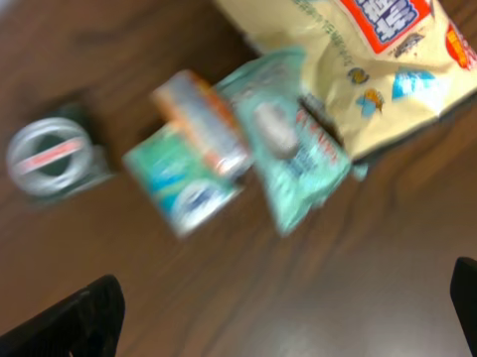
The up/down move of the end effector in its own frame that lines it up with the larger snack bag near x=394, y=67 is 4.8 cm up.
Moving straight along its axis, the tool tip reaches the level of the teal packet near x=191, y=193 after 14.4 cm.
The approach-axis offset between the TCP and the larger snack bag near x=394, y=67 is 15.9 cm.
